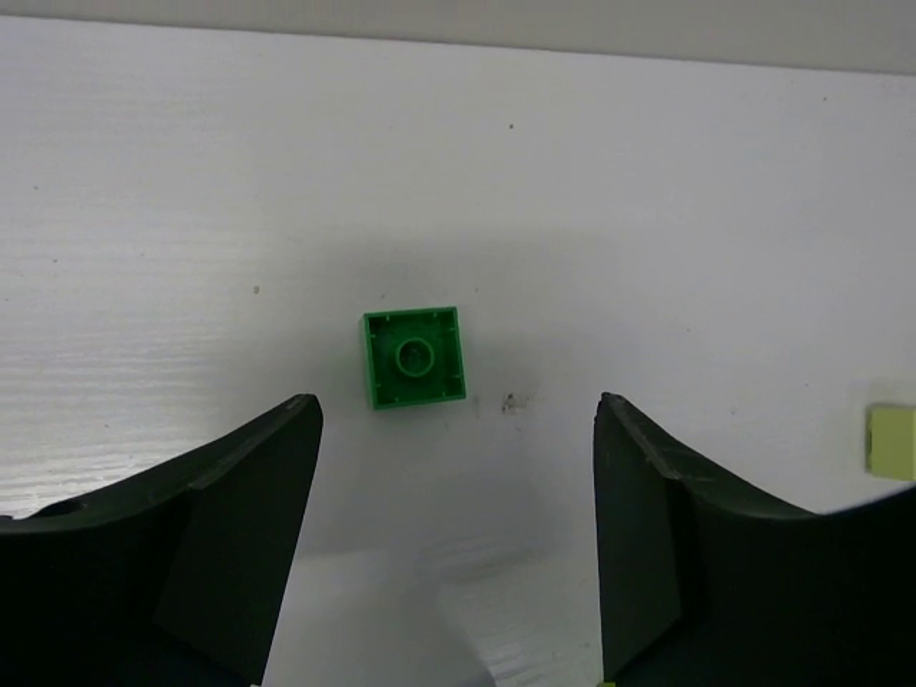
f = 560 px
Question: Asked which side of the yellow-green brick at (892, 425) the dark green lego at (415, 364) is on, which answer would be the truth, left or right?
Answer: left

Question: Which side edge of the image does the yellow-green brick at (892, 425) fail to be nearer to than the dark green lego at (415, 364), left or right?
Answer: left

